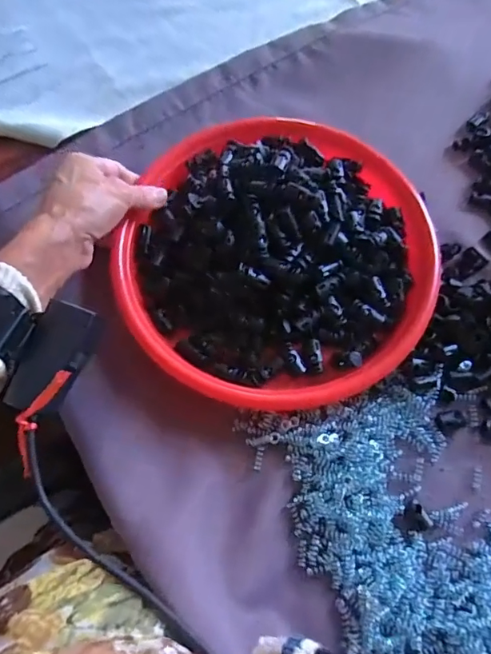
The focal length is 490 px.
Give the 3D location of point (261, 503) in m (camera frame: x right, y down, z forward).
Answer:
(0.011, 0.126, 0.349)

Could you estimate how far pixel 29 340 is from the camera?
11.84 inches

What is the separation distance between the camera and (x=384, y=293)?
386 millimetres

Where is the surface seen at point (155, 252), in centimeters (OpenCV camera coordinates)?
(-7.4, -6.1, 40.1)

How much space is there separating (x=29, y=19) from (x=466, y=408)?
57.1cm

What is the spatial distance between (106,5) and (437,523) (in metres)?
0.593

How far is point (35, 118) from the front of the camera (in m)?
0.474

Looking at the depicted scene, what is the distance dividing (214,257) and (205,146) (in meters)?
0.116

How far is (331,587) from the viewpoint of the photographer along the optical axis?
32.6cm

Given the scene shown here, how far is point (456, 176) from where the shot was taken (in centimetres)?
45.0

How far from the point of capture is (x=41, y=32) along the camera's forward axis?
0.509 metres

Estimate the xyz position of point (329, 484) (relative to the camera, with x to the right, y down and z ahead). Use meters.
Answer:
(0.060, 0.111, 0.344)

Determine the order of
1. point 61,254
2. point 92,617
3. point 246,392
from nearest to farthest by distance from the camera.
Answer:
point 92,617 < point 61,254 < point 246,392

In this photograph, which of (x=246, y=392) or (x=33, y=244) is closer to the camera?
(x=33, y=244)

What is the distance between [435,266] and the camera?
38.5cm

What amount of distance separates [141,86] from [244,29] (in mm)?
126

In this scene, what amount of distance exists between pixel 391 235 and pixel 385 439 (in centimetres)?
16.4

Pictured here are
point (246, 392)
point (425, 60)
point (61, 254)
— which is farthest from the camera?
point (425, 60)

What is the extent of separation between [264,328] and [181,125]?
0.227m

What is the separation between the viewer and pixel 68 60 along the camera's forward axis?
50.0 centimetres

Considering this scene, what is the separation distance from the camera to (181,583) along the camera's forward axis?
312 millimetres

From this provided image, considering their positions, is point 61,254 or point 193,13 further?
point 193,13
